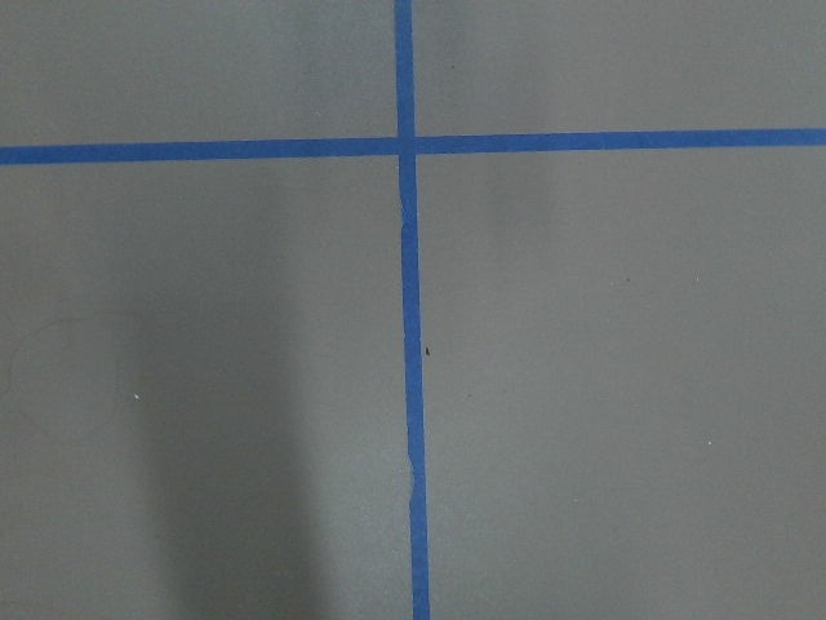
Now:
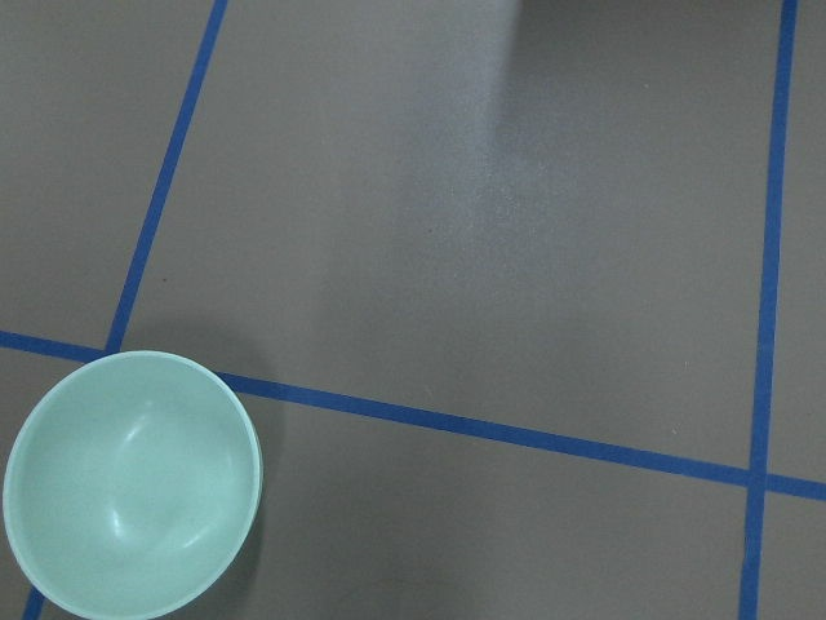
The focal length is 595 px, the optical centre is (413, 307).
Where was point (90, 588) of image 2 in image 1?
out of view
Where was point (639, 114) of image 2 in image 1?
out of view
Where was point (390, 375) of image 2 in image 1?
[7, 116]
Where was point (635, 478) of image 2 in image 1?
[287, 169]
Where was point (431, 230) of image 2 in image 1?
out of view
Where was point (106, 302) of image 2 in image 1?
out of view
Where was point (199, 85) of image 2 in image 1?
out of view
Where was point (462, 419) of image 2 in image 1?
[96, 146]
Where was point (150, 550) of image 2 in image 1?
out of view
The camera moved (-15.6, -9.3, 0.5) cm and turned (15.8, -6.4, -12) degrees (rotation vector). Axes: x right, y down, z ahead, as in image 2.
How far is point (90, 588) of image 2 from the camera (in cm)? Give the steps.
Match in image 1: out of view, so can't triangulate
Depth by eye ≈ 31.1 cm
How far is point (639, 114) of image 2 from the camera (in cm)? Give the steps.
Match in image 1: out of view, so can't triangulate
Depth by eye ≈ 39.9 cm
